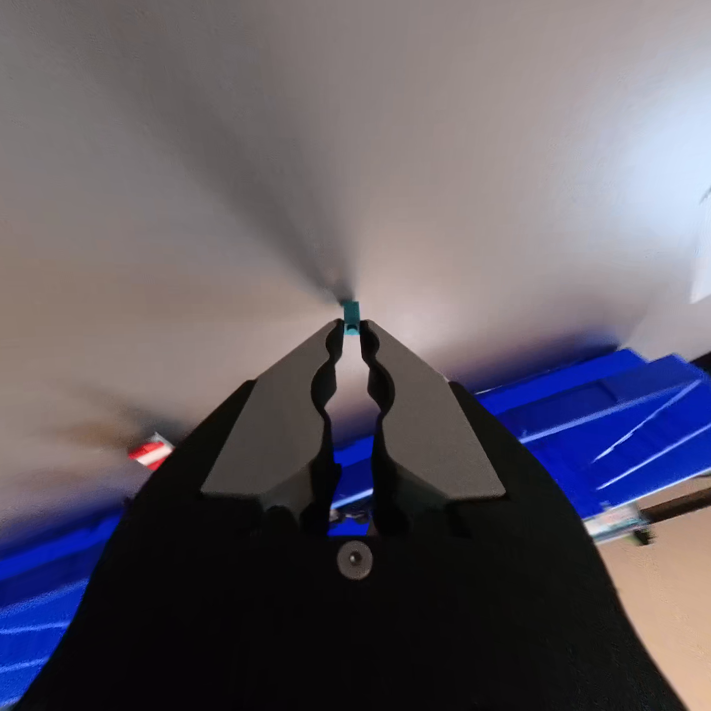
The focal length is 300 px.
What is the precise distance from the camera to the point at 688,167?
14.3 centimetres

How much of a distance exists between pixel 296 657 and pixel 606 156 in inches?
7.65

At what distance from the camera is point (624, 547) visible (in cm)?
182.5

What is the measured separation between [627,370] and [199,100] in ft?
1.040

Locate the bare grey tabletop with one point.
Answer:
[346,154]

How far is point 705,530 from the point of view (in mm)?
1667

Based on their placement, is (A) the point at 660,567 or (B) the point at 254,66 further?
(A) the point at 660,567

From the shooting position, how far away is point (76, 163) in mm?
89

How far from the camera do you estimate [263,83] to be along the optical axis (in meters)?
0.086

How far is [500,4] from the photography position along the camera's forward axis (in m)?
0.086

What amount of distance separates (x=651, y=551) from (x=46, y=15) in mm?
2765

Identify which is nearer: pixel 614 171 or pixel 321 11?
pixel 321 11

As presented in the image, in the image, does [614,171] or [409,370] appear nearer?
[409,370]

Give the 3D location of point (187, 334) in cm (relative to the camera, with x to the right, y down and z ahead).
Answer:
(-8.2, -1.0, 14.6)

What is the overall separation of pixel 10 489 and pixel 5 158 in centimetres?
23.3

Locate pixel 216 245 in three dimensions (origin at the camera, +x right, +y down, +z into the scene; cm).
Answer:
(-5.5, -4.3, 11.7)

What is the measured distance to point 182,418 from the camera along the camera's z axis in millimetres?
193

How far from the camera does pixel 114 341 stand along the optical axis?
139 mm
